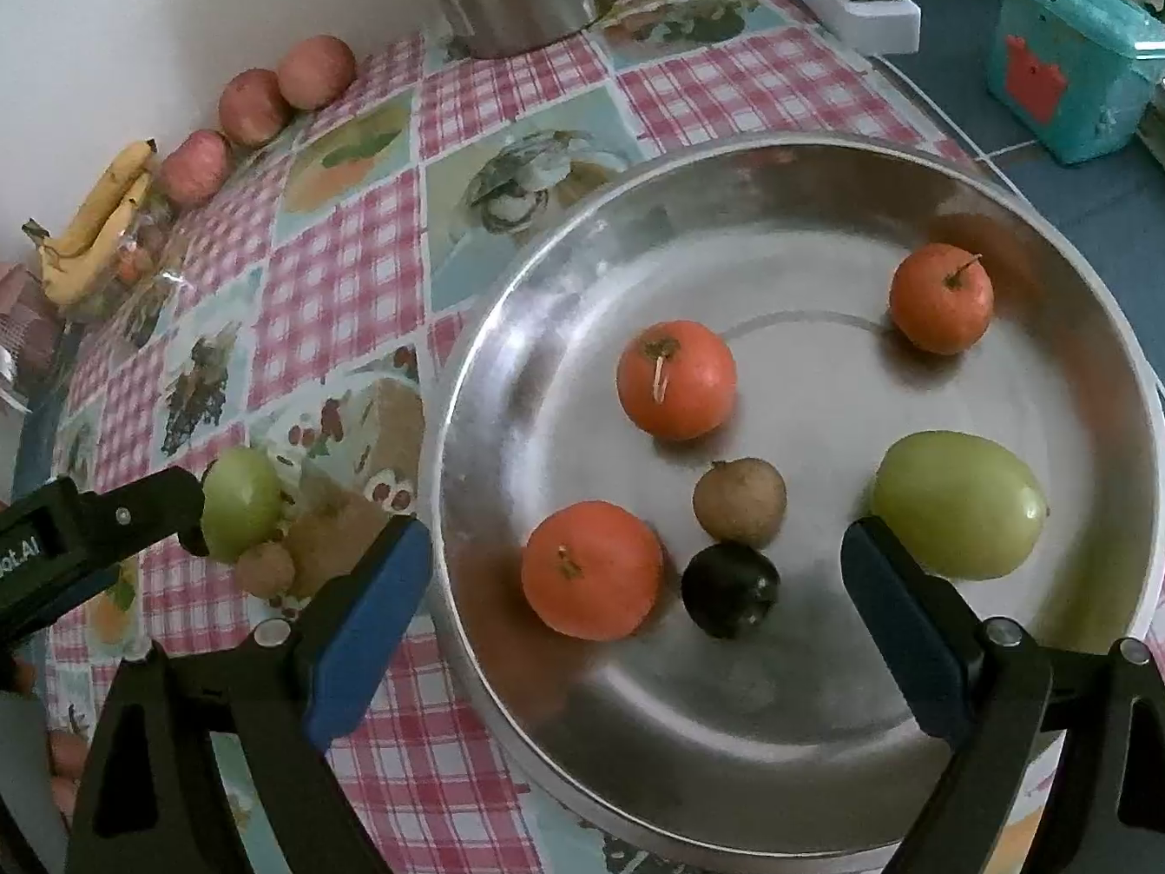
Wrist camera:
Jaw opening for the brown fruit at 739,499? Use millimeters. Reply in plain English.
About 25 millimetres, judging by the image.
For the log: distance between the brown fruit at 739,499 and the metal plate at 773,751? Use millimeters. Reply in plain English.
Close to 77 millimetres.
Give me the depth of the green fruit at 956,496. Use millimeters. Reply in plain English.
I'd say 110 millimetres.
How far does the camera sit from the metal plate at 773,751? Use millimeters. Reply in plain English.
That's 120 millimetres.
